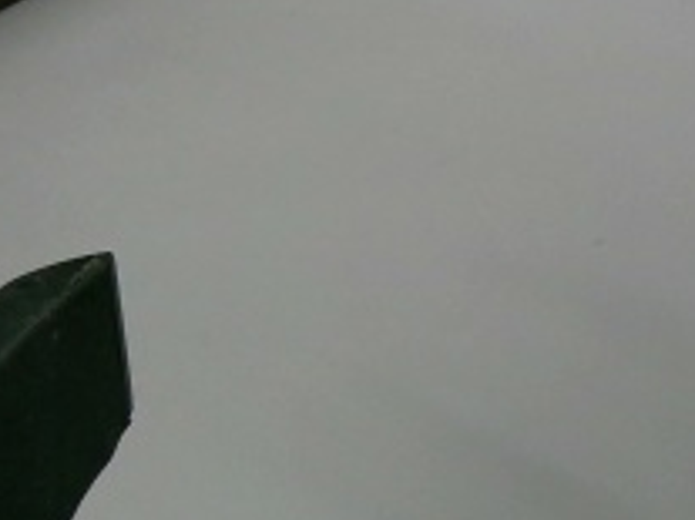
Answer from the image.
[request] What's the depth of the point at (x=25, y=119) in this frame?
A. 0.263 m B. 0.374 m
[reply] B.
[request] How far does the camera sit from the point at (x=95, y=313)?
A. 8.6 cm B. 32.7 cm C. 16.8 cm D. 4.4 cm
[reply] A.
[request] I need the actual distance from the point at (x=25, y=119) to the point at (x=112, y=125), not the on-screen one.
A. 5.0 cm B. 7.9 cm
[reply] A.
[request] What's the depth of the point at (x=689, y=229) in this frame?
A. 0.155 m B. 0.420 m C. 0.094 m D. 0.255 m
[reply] D.
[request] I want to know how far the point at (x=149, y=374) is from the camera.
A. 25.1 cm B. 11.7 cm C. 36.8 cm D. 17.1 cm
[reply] A.
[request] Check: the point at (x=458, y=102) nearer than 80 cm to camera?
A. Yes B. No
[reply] A.
